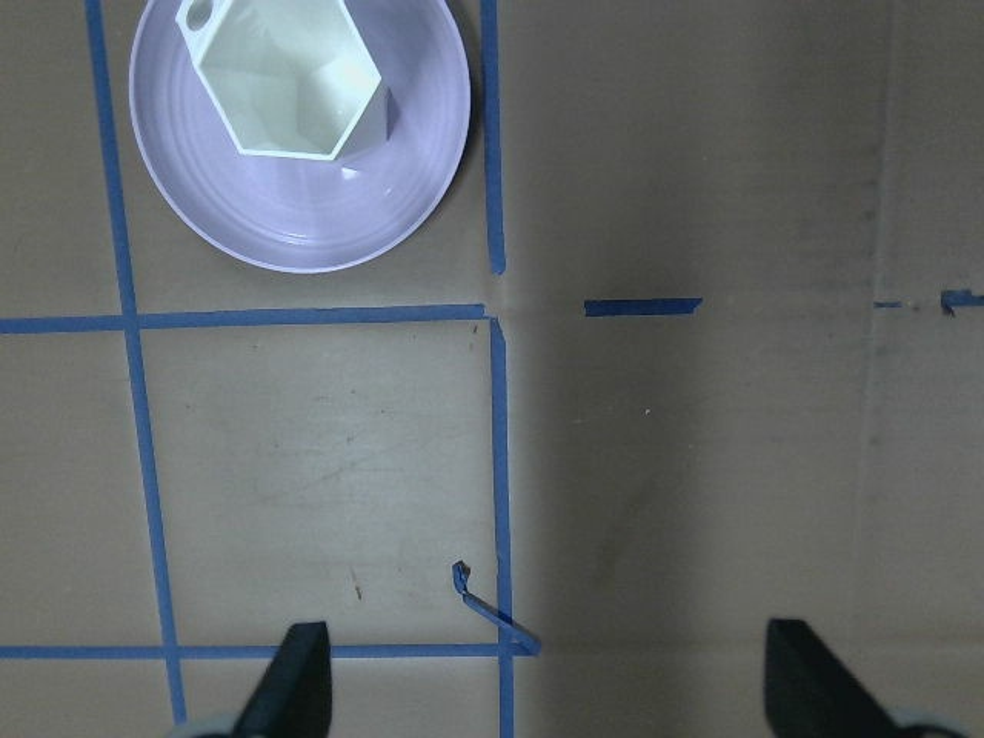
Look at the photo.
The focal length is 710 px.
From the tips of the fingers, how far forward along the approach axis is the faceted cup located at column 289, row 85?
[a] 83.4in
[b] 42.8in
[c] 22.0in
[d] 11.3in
d
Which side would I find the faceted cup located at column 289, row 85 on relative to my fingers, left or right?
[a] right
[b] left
b
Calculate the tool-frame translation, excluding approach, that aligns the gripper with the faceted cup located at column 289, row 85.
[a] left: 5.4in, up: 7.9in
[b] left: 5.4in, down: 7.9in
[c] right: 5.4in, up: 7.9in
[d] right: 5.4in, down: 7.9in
a
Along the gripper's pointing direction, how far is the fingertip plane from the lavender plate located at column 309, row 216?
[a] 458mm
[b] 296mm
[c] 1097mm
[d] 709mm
b
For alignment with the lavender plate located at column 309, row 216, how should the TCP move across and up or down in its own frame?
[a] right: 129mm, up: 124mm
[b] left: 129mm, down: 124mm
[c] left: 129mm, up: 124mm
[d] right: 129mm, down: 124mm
c
